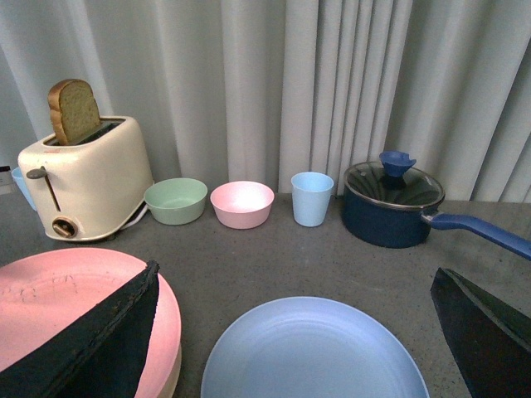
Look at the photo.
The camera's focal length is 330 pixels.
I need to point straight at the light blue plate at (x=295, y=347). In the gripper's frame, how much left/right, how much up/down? 2.6 cm right; 26.8 cm down
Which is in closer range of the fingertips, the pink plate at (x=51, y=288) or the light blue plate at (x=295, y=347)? the light blue plate
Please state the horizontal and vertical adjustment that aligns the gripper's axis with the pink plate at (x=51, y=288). 28.0 cm left; 23.1 cm down
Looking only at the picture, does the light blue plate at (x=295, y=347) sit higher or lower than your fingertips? lower
